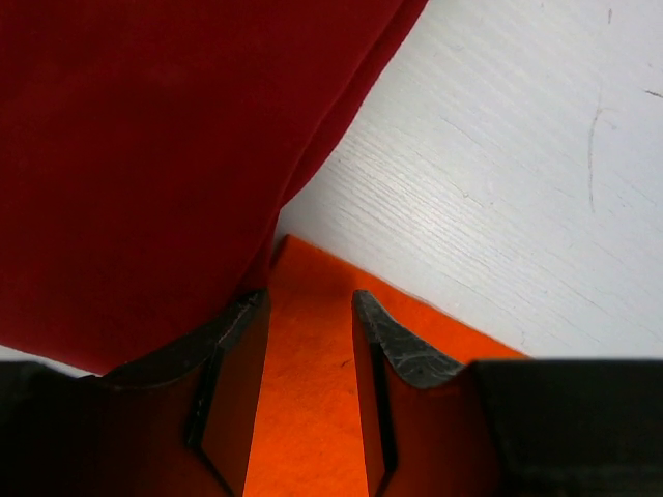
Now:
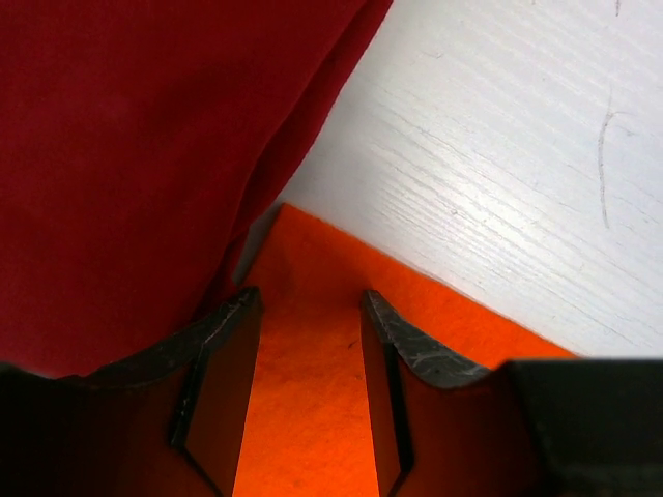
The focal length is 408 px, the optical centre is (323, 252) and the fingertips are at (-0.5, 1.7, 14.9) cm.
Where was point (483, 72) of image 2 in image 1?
[497, 66]
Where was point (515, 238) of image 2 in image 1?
[514, 220]
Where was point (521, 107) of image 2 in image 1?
[528, 99]
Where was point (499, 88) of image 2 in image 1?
[510, 81]
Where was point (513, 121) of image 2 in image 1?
[520, 112]
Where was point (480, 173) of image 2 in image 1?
[489, 159]
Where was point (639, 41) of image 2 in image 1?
[625, 46]
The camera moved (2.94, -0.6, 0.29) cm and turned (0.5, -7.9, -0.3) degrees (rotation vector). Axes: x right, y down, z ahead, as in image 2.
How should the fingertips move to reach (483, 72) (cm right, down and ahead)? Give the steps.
Same point in image 1: (497, 66)
Lens distortion: small
Corrected for the turn = (497, 66) rotated by (-0.5, 7.9, 0.3) degrees = (568, 58)
Shift in x = 568 - 483 = 85 px
Pixels from centre = 568 - 323 = 245 px
Depth = (focal length * move right - pixels from centre * move ahead) / shift = (408 * 2.94 - 245 * 0.29) / 85 = (1199.52 - 71.05) / 85 = 1128.47 / 85 = 13.3 cm
Right of the camera = (x - centre x) * depth / focal length = (483 - 323) * 13.3 / 408 = 5.2 cm
Down from the camera = (y - centre y) * depth / focal length = (72 - 252) * 13.3 / 408 = -5.9 cm
Offset = (right, down, depth) - fingertips = (5.2, -5.9, 13.3) - (-0.5, 1.7, 14.9) = (5.7, -7.6, -1.6) cm
Between the fingers? no
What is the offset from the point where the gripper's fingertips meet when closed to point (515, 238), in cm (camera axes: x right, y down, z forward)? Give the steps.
Same point in image 1: (514, 220)
Lens distortion: small
Corrected for the turn = (514, 220) rotated by (-0.5, 7.9, 0.3) degrees = (588, 222)
Shift in x = 588 - 515 = 73 px
Pixels from centre = 588 - 323 = 265 px
Depth = (focal length * move right - pixels from centre * move ahead) / shift = (408 * 2.94 - 265 * 0.29) / 73 = (1199.52 - 76.85) / 73 = 1122.67 / 73 = 15.4 cm
Right of the camera = (x - centre x) * depth / focal length = (515 - 323) * 15.4 / 408 = 7.2 cm
Down from the camera = (y - centre y) * depth / focal length = (238 - 252) * 15.4 / 408 = -0.5 cm
Offset = (right, down, depth) - fingertips = (7.2, -0.5, 15.4) - (-0.5, 1.7, 14.9) = (7.7, -2.2, 0.5) cm
Between the fingers? no
